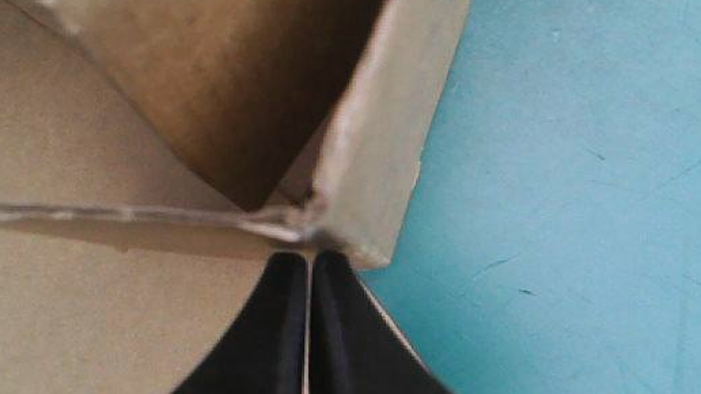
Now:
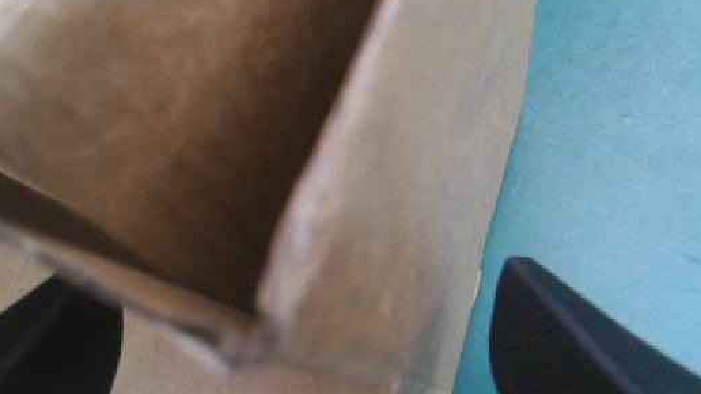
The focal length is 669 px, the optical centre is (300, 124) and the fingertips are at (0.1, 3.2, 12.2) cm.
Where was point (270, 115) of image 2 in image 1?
[266, 34]
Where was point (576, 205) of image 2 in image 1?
[504, 106]
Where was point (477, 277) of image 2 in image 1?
[418, 166]
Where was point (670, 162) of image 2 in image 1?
[587, 73]
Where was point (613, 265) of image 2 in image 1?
[530, 158]
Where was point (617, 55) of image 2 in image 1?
out of view
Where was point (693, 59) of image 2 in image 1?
out of view
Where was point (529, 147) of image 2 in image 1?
[468, 53]
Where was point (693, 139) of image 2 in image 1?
[609, 54]
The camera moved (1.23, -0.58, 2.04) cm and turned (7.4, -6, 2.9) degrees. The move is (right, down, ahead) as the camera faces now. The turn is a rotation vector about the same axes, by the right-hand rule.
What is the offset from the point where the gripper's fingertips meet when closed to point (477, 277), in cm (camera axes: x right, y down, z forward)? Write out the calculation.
In image 1: (418, 166)
Lens distortion: small
Without the rotation = (418, 166) rotated by (-7.4, 6, -2.9) degrees = (499, 248)
Disparity in y = 248 − 277 = -29 px
Pixels from centre = 248 − 124 = 124 px
Depth = (focal length × move down − pixels from centre × move ahead) ÷ disparity = (669 × (-0.58) − 124 × 2.04) ÷ (-29) = (-388.02 − 252.96) ÷ (-29) = -640.98 ÷ (-29) = 22.1 cm
Right of the camera = (x − centre x) × depth ÷ focal length = (477 − 300) × 22.1 ÷ 669 = 5.8 cm
Down from the camera = (y − centre y) × depth ÷ focal length = (277 − 124) × 22.1 ÷ 669 = 5.1 cm
From the fingertips = (right, down, depth) − fingertips = (5.8, 5.1, 22.1) − (0.1, 3.2, 12.2) = (5.7, 1.9, 9.9) cm
Between the fingers? no
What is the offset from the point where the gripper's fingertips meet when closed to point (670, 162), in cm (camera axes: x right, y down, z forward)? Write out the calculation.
In image 1: (587, 73)
Lens distortion: small
Without the rotation = (587, 73) rotated by (-7.4, 6, -2.9) degrees = (672, 142)
Disparity in y = 142 − 162 = -20 px
Pixels from centre = 142 − 124 = 18 px
Depth = (focal length × move down − pixels from centre × move ahead) ÷ disparity = (669 × (-0.58) − 18 × 2.04) ÷ (-20) = (-388.02 − 36.72) ÷ (-20) = -424.74 ÷ (-20) = 21.2 cm
Right of the camera = (x − centre x) × depth ÷ focal length = (670 − 300) × 21.2 ÷ 669 = 11.7 cm
Down from the camera = (y − centre y) × depth ÷ focal length = (162 − 124) × 21.2 ÷ 669 = 1.2 cm
From the fingertips = (right, down, depth) − fingertips = (11.7, 1.2, 21.2) − (0.1, 3.2, 12.2) = (11.6, -2.0, 9.0) cm
Between the fingers? no
